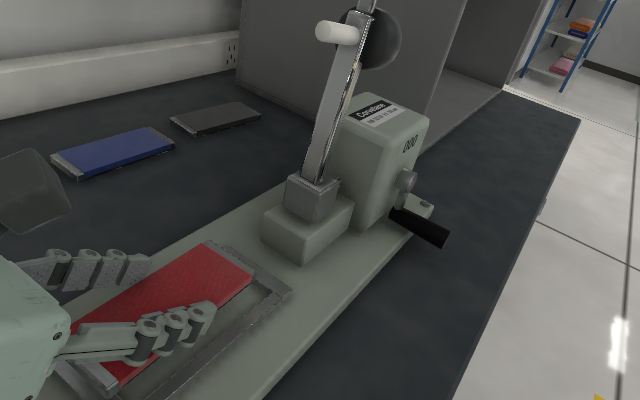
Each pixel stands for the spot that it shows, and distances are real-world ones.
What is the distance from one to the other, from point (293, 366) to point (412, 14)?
0.518 meters

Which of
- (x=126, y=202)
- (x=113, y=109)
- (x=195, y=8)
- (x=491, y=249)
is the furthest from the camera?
(x=195, y=8)

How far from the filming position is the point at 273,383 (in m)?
0.366

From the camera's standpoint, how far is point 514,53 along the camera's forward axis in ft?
3.842

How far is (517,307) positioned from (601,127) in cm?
308.1

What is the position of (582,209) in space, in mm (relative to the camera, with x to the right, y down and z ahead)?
(1583, 57, 2636)

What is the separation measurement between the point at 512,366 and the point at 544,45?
5.384m

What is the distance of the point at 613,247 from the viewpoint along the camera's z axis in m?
2.348

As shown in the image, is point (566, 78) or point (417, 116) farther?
point (566, 78)

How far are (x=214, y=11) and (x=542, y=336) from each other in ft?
5.346

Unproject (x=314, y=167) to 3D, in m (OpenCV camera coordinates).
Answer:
(-0.006, -0.033, 0.439)

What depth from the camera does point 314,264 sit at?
479 mm

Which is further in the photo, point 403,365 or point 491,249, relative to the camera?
point 491,249

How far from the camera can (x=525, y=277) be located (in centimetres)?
198.1

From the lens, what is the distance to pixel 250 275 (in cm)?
38.0

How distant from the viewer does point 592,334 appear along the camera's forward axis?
1764 millimetres

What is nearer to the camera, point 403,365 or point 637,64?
point 403,365

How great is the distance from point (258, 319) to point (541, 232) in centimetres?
229.3

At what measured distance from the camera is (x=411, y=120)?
0.527m

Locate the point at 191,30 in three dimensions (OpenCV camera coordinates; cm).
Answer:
(-25.7, -33.8, 87.3)

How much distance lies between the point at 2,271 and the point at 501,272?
20.85 inches

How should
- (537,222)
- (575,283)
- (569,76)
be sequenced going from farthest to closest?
(569,76)
(537,222)
(575,283)

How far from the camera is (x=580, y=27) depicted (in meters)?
4.543
